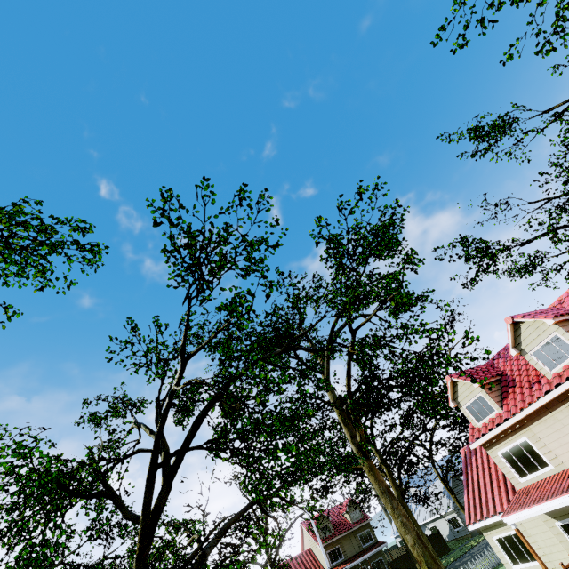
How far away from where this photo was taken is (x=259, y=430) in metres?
8.77

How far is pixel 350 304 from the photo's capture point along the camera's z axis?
33.2 ft

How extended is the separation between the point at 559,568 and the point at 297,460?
19043 millimetres

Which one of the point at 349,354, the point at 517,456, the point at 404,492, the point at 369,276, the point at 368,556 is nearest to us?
the point at 369,276

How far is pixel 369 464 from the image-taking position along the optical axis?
21.0m

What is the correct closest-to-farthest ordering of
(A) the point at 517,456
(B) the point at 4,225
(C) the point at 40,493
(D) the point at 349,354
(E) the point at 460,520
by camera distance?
(C) the point at 40,493, (B) the point at 4,225, (A) the point at 517,456, (D) the point at 349,354, (E) the point at 460,520

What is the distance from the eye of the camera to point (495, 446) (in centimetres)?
1478

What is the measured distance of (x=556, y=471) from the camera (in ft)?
41.1

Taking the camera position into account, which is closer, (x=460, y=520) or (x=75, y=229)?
(x=75, y=229)

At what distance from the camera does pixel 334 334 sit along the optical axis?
31469 millimetres

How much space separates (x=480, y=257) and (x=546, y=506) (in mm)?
19517

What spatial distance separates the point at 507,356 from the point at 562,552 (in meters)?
8.92

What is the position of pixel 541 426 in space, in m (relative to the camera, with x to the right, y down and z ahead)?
(11.67, 6.43, 12.90)

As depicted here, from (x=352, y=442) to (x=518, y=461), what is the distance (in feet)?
36.2

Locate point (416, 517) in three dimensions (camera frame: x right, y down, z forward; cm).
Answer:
(2107, 3725, 4541)

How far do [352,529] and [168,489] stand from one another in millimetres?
43128

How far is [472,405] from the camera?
1577 centimetres

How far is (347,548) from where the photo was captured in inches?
1465

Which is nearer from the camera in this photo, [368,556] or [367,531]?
[368,556]

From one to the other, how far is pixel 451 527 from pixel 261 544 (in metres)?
50.5

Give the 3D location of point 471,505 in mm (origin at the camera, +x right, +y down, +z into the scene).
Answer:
(11337, 13384, 17234)

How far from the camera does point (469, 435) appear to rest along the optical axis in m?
15.8

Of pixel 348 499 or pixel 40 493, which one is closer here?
pixel 40 493
